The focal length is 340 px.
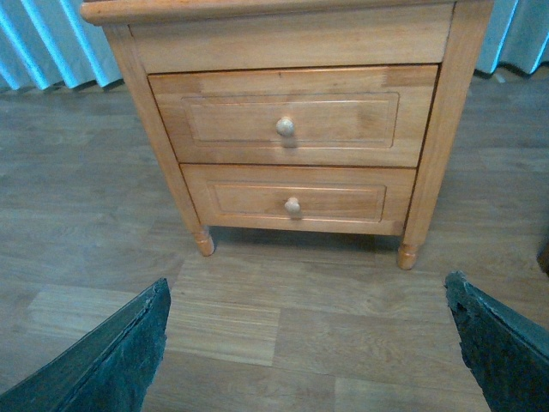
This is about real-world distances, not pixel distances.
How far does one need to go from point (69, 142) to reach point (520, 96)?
1.54 m

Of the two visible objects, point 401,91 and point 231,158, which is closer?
point 401,91

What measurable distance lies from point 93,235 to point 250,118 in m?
0.58

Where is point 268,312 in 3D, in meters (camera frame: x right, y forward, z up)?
(-0.012, 0.628, -0.188)

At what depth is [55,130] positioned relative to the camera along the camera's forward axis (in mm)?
1267

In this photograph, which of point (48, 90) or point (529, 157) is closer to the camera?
point (529, 157)

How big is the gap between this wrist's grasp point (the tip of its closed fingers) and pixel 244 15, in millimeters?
371

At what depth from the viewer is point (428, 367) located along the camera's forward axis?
1.733 ft

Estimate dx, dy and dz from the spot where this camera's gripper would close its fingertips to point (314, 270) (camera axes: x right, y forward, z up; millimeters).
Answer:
(70, 583, -99)

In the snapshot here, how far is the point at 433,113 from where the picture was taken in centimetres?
42.6

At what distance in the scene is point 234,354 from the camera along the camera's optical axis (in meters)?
0.58

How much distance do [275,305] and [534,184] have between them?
68.2cm

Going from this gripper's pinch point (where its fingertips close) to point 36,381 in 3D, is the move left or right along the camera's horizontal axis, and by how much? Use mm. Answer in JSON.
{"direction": "left", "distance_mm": 51}

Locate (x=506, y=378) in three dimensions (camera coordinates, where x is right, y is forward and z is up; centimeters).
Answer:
(5.3, 7.7, -3.9)

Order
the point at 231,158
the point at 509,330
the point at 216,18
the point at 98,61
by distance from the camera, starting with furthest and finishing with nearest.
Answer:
the point at 98,61
the point at 231,158
the point at 216,18
the point at 509,330

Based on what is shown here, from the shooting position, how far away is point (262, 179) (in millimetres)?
552

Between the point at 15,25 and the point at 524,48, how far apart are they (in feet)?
6.25

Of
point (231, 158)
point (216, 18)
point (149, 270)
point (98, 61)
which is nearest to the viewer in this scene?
point (216, 18)

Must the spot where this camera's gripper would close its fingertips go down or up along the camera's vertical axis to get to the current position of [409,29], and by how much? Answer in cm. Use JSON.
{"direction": "up", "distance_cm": 21.7}

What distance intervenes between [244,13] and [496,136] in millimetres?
879

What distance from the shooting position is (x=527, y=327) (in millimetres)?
75

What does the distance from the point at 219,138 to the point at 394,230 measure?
32.9cm

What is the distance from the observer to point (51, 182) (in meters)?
1.03

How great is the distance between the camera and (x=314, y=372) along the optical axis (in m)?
0.54

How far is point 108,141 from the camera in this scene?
1167 millimetres

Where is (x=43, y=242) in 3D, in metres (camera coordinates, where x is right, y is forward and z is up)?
(-0.575, 0.838, -0.081)

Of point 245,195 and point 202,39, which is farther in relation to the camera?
point 245,195
